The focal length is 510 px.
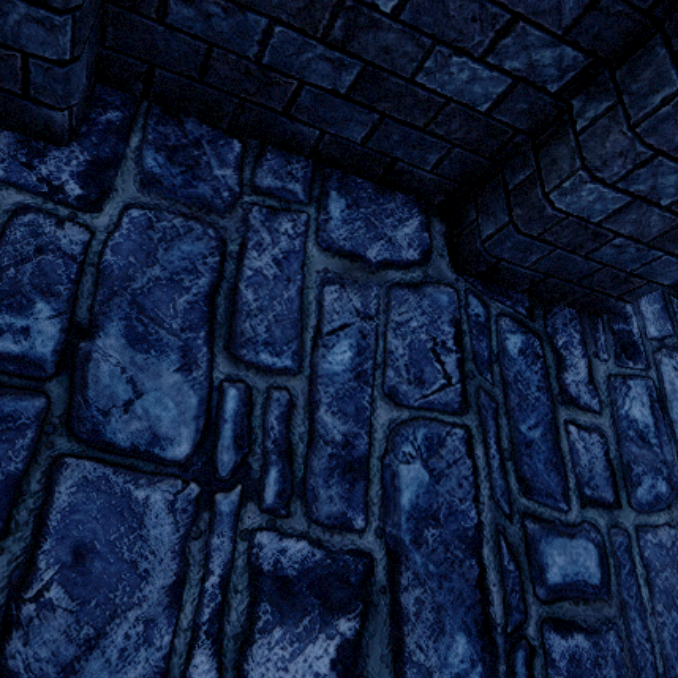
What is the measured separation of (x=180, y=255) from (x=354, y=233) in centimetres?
82

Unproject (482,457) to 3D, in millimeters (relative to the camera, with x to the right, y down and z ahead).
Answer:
(583, 483, 2165)

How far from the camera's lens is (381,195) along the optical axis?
97.9 inches

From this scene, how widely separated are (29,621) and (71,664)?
0.51 feet

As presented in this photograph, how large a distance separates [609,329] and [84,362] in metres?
2.66

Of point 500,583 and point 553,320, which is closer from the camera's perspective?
point 500,583

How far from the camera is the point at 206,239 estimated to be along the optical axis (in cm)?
193

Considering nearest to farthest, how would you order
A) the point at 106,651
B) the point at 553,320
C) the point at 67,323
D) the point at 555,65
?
the point at 106,651
the point at 67,323
the point at 555,65
the point at 553,320

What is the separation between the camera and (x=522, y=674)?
6.19 feet

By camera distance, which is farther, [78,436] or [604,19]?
[604,19]

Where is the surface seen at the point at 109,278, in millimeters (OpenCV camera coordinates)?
(-803, -212, 1698)

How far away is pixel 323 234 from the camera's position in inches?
87.3

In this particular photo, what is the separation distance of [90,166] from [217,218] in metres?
0.51

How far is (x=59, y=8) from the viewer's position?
1.32 metres

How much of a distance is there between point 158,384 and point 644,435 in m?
2.39

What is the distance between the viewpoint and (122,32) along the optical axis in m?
1.77

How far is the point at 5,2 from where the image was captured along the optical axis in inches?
51.3

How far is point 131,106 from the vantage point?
78.8 inches

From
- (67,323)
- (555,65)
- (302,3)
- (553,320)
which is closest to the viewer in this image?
(67,323)

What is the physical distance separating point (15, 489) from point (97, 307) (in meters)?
0.60

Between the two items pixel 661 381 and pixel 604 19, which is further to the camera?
pixel 661 381

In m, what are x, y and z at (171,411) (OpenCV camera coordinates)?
(-0.56, 0.24, 1.64)

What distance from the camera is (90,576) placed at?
4.51 ft
